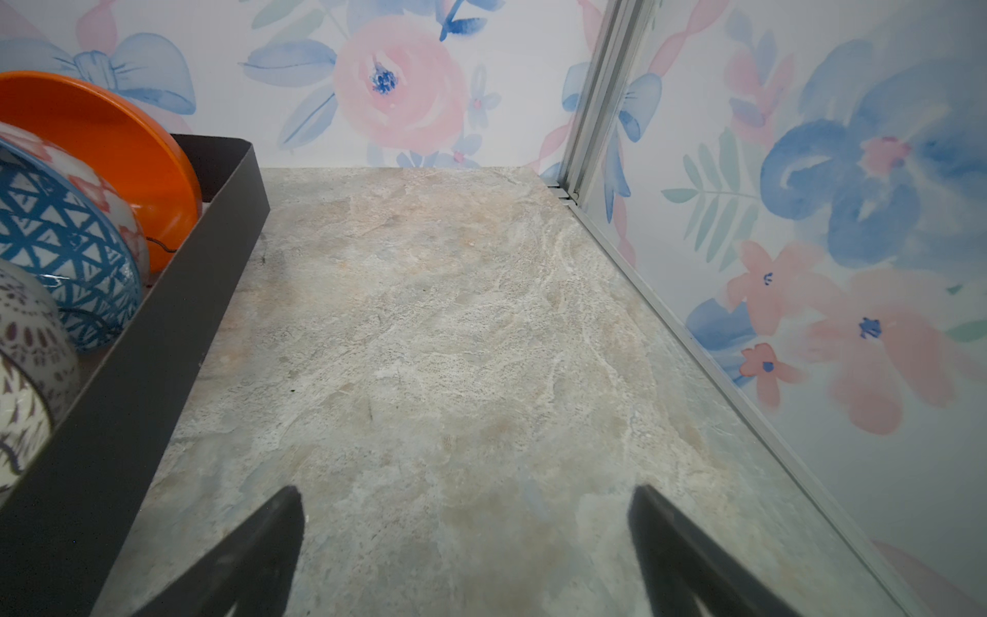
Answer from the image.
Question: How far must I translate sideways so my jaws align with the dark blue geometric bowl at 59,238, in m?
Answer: left: 0.178

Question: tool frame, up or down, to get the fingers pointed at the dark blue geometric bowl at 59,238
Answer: up

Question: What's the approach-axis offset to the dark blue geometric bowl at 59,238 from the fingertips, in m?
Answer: 0.090

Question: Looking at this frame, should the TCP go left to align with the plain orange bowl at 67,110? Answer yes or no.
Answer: yes

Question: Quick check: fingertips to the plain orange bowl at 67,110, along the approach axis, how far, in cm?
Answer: 16.8

